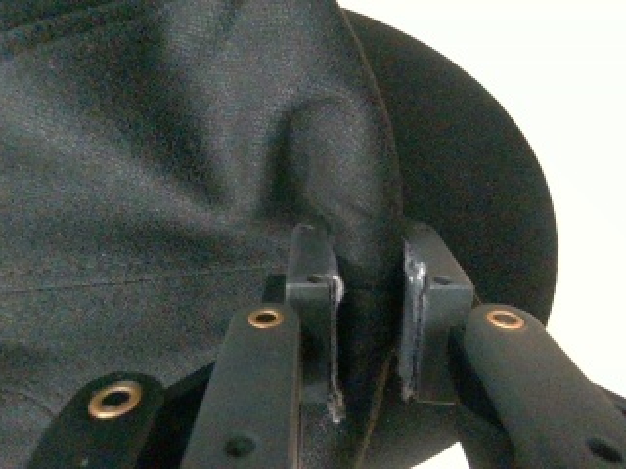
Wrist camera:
What's the z-distance of the surface at [493, 53] from the camera? In millimeters, please. Leave out the unit. 340
Tell me the distance from the viewpoint to the surface at [599, 161]. In millimeters, please. Leave out the unit. 311
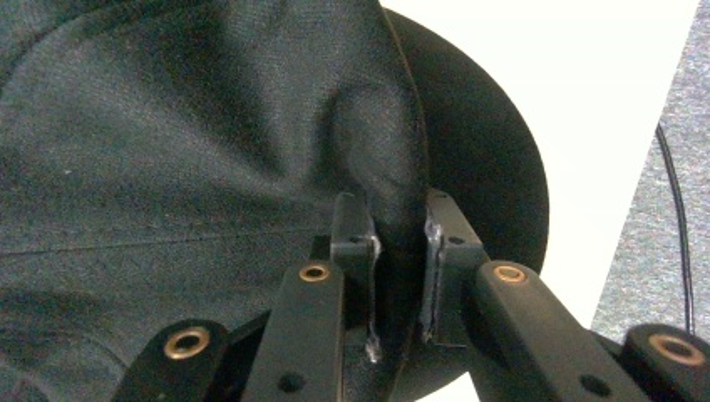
What's the z-distance of the surface at [632, 54] from the camera? In millimeters, please. Leave out the unit. 234
Tell me the distance from the viewpoint to the surface at [590, 250]. In millimeters, please. Leave out the unit. 251
